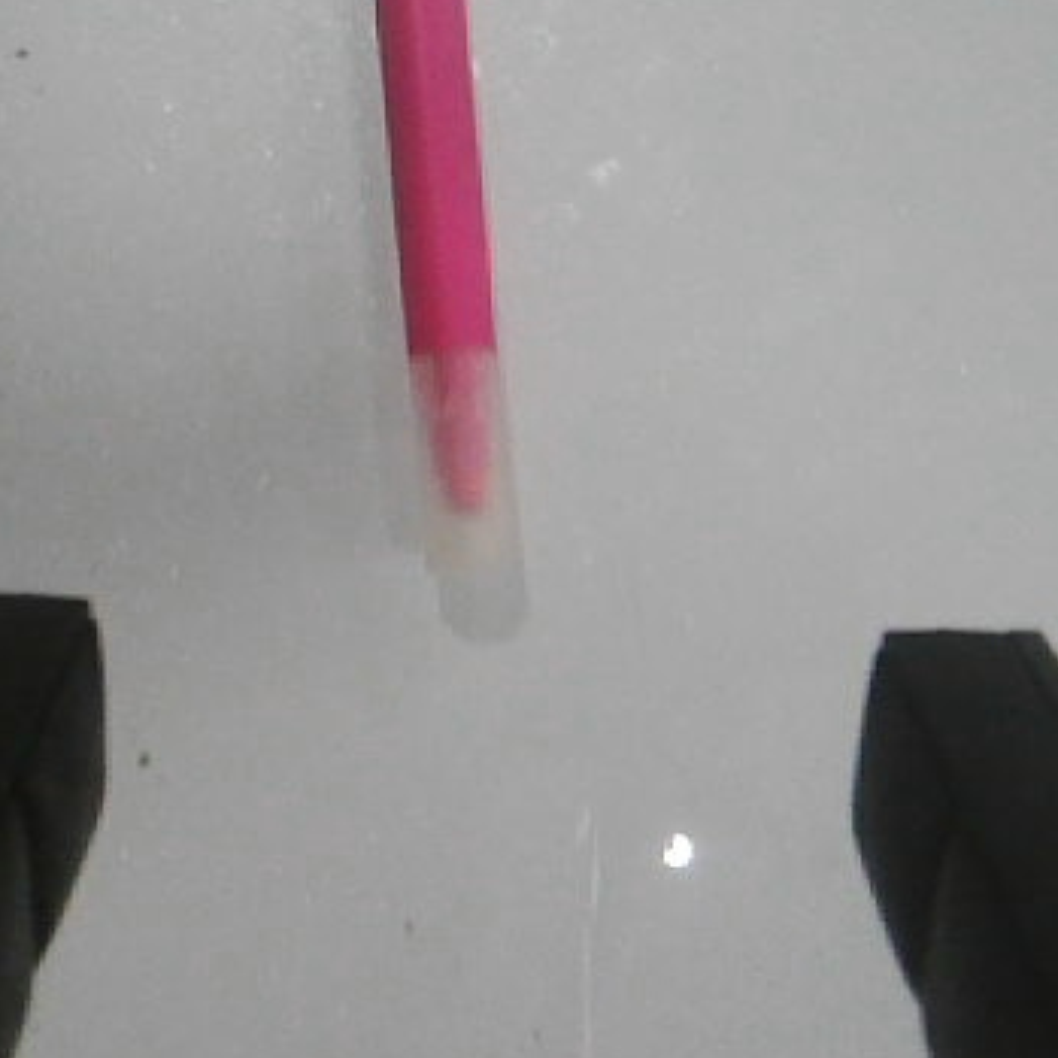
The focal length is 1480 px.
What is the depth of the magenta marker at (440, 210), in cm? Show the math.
True size ≈ 1.5 cm
Edge pixels: (394, 215), (482, 206)
Apparent size = √((482 − 394)² + (215 − 206)²) = 88 px
Depth = focal length × true size ÷ apparent size = 1480 × 1.5 ÷ 88 = 25.2 cm
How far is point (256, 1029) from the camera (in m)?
0.249
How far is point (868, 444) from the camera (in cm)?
25.9
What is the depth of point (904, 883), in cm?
9.8
